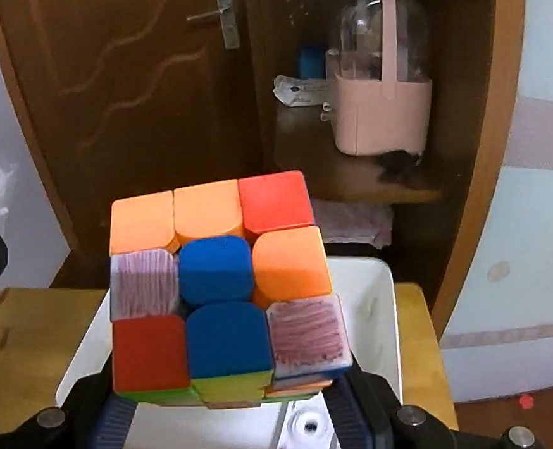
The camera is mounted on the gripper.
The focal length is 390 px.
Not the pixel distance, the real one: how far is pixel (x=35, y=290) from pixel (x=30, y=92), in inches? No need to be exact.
35 inches

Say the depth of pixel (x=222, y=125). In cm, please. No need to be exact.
115 centimeters

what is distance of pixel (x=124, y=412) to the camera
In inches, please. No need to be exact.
3 inches

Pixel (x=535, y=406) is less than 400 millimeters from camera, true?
No

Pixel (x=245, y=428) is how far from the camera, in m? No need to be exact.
0.35 meters

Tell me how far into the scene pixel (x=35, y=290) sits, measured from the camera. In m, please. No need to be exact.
0.52 meters

